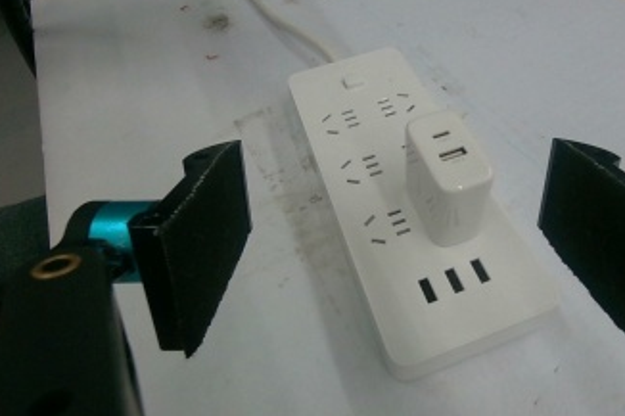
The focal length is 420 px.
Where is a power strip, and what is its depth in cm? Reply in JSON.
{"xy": [459, 296], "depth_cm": 19.7}
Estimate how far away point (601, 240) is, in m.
0.091
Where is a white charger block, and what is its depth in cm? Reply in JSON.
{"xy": [447, 165], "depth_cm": 18.3}
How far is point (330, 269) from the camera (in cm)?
24.2
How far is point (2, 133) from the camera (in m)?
1.403
